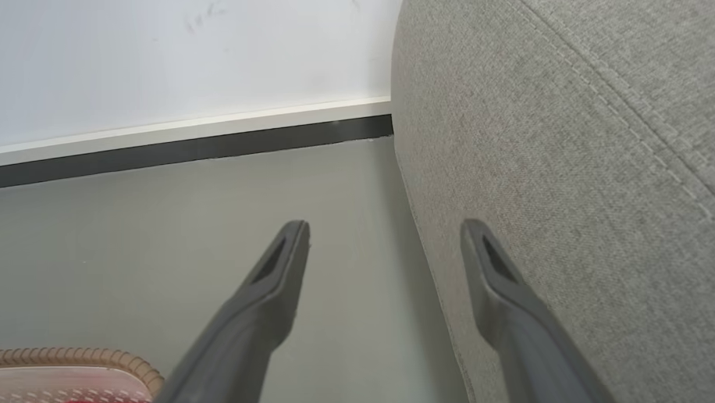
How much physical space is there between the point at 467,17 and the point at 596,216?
0.146 metres

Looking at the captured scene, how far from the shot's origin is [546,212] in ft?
0.463

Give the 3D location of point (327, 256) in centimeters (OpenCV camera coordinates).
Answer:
(-3.6, 6.8, 47.1)

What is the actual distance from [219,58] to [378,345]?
0.399m

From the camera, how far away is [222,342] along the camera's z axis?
7.2cm

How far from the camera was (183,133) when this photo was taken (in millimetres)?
557

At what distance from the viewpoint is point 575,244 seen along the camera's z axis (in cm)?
12.6

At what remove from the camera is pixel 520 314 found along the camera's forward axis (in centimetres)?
7.1

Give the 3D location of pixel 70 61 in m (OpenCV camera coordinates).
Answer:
(-0.345, -0.169, 0.488)

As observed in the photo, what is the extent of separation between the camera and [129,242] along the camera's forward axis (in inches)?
20.21

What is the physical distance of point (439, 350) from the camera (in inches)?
14.91

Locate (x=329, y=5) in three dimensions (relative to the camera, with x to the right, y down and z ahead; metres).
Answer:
(-0.032, -0.233, 0.463)

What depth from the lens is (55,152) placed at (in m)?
0.565

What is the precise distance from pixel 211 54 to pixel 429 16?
333 millimetres

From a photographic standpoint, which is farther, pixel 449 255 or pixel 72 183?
pixel 72 183

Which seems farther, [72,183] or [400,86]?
[72,183]

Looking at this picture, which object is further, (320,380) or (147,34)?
(147,34)

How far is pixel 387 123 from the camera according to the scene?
0.571m

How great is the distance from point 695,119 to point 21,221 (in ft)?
2.383

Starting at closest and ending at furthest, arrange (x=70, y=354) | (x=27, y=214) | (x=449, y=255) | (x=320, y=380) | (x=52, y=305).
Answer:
(x=449, y=255)
(x=70, y=354)
(x=320, y=380)
(x=52, y=305)
(x=27, y=214)

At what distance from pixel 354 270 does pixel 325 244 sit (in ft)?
0.179

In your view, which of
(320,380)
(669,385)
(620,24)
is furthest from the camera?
(320,380)

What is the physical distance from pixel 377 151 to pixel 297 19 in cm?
20.8
